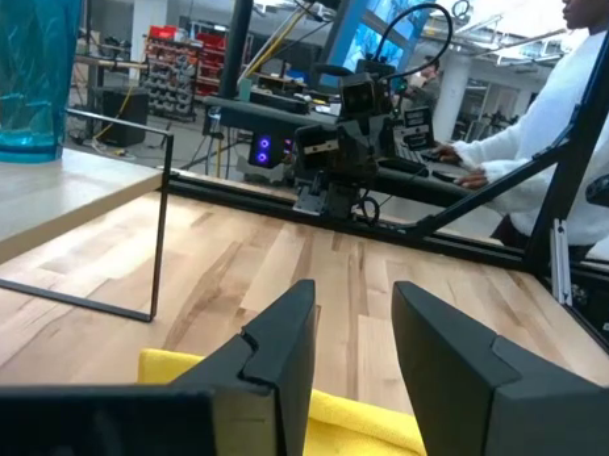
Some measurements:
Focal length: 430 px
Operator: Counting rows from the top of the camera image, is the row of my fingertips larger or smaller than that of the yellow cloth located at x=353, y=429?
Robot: smaller
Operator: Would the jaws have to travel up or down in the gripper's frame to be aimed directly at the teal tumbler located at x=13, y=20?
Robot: up
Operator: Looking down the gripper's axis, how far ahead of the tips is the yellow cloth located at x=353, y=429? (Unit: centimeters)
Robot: 16.5 cm
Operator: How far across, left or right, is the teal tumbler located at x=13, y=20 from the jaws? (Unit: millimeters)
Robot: left: 204 mm
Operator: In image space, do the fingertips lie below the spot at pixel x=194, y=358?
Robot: no
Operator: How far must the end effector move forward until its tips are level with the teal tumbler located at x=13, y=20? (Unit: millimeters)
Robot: 199 mm
